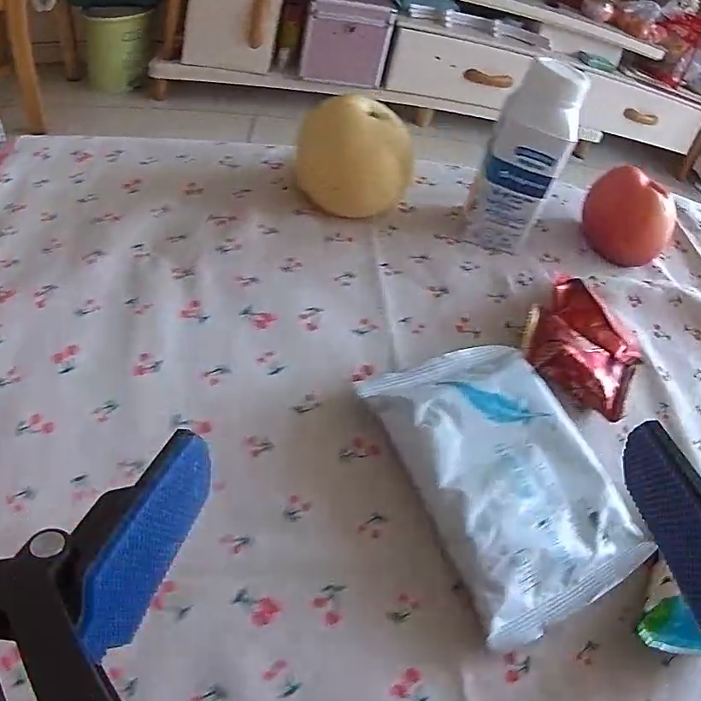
In the image, does the crumpled red wrapper appear up or down from the white bottle?
Down
Right or left? Which way must the white bottle be moved for it to appear horizontally centred in the photo?
Left
If the robot picked up the white bottle, which way would it have to carry it in the image to reach the white-blue pouch, down or up?
Down
Relative to the yellow pear, is the red apple on the left or the right in the image?
Right
What is the depth of the white-blue pouch relative to the yellow pear, as seen from the camera: farther or closer?
Closer
The red apple stays put; if you carried the white-blue pouch there, would you move it right or left across the image?
Right
